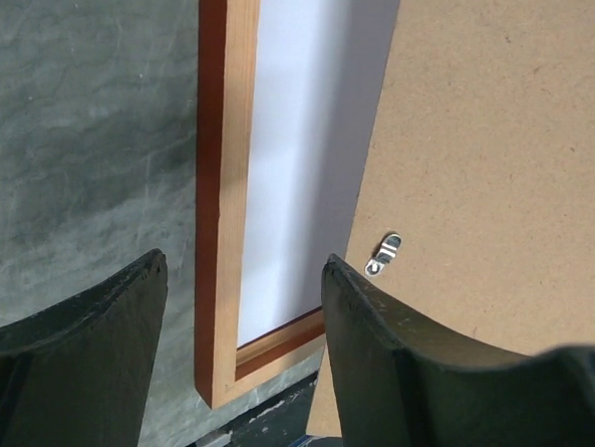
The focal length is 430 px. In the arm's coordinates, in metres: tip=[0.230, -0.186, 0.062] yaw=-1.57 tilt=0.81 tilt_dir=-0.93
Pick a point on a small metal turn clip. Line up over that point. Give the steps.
Small metal turn clip: at (385, 253)
Spot straight below the gripper: (166, 206)
Offset right in the picture ≈ 0.067 m
Offset up in the picture ≈ -0.017 m
Picture right, in the arm's axes = (cos(yaw), sin(yaw)) = (cos(-1.57), sin(-1.57)) = (0.001, -1.000)
Picture up, in the arm's axes = (-sin(yaw), cos(yaw)) = (1.000, 0.001)
Move = offset right * picture right + offset up * picture up = 0.067 * (0.001, -1.000) + (-0.017) * (1.000, 0.001) = (-0.017, -0.067) m
Target = tip + move = (0.230, -0.186) + (-0.017, -0.067) = (0.213, -0.253) m
Length of the move = sqrt((-0.017)^2 + (-0.067)^2) = 0.069 m
Lined up before moving (within 0.02 m)? 0.069 >= 0.02, so no
